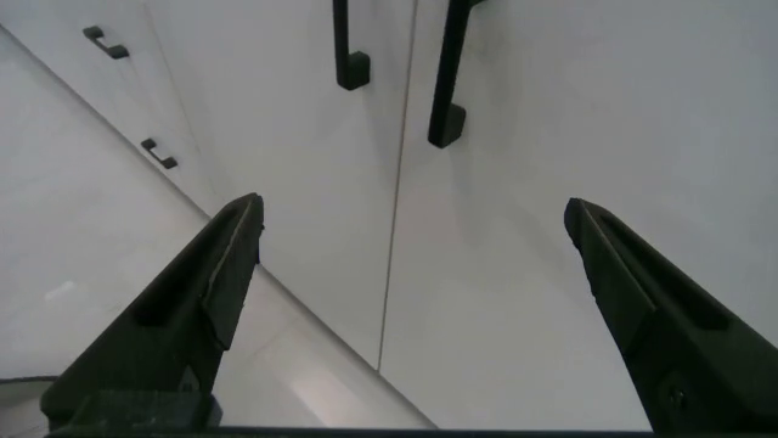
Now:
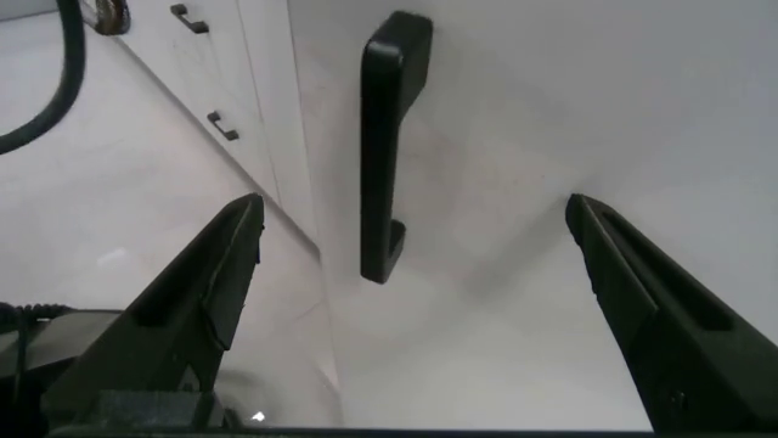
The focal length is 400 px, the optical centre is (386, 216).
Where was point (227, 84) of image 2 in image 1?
[157, 109]
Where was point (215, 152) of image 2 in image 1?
[157, 178]
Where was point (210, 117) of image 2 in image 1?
[145, 144]
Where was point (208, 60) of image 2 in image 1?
[133, 84]
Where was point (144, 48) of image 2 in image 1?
[65, 71]
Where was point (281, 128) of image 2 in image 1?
[217, 154]
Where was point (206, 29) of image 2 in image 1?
[125, 53]
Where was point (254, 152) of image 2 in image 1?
[195, 178]
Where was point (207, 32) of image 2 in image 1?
[127, 56]
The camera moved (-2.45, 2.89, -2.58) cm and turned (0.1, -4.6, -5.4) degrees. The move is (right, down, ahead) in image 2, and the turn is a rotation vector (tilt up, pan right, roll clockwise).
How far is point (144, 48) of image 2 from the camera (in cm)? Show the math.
In image 1: (65, 71)
Lens distortion: small
Corrected for the turn = (65, 71) rotated by (-0.1, 4.6, 5.4) degrees = (129, 54)
Shift in x = 129 - 144 = -15 px
Pixels from centre = 129 - 386 = -257 px
Depth = (focal length * move right - pixels from centre * move ahead) / shift = (400 * (-2.45) - (-257) * (-2.58)) / (-15) = (-980 - 663.06) / (-15) = -1643.06 / (-15) = 109.5 cm
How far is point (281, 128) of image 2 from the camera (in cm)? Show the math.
In image 1: (217, 154)
Lens distortion: small
Corrected for the turn = (217, 154) rotated by (-0.1, 4.6, 5.4) degrees = (260, 143)
Shift in x = 260 - 281 = -21 px
Pixels from centre = 260 - 386 = -126 px
Depth = (focal length * move right - pixels from centre * move ahead) / shift = (400 * (-2.45) - (-126) * (-2.58)) / (-21) = (-980 - 325.08) / (-21) = -1305.08 / (-21) = 62.1 cm
